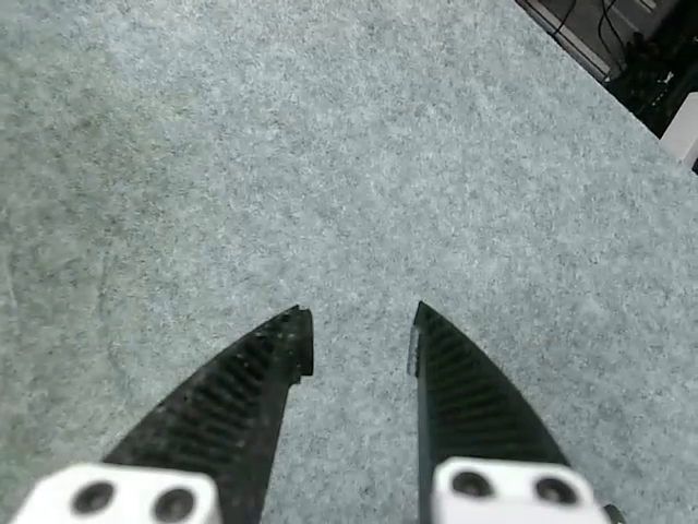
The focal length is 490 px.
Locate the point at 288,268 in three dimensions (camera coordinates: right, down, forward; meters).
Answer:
(-0.027, 0.006, 0.242)

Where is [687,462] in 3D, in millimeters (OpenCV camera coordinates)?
(188, 113, 269)

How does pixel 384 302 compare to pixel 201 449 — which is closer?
pixel 201 449

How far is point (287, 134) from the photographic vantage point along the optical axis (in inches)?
9.85

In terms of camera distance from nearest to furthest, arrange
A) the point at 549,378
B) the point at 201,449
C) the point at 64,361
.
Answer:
the point at 201,449 → the point at 64,361 → the point at 549,378

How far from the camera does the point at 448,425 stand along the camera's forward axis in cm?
9.2

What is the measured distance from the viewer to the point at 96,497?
0.246 ft

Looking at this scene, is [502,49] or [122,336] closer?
[122,336]

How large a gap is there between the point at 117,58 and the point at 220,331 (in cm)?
14.0

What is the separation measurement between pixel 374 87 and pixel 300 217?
0.081m

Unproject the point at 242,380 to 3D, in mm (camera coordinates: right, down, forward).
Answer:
(-21, 26, 105)

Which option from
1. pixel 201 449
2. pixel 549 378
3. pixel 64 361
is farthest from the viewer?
pixel 549 378

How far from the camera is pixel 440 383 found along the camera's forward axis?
0.345 feet

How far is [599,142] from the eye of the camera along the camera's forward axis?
11.25 inches

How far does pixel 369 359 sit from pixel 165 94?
16.3 centimetres

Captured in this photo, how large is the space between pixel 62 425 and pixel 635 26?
52.49 inches

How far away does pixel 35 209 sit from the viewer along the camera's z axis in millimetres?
224

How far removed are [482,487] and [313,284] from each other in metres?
0.172

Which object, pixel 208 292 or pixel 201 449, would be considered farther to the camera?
pixel 208 292

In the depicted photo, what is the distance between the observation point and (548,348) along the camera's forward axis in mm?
264

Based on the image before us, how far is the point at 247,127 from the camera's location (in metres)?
0.247

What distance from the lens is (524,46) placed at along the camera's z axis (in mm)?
283

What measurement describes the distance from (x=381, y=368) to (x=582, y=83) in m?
0.201
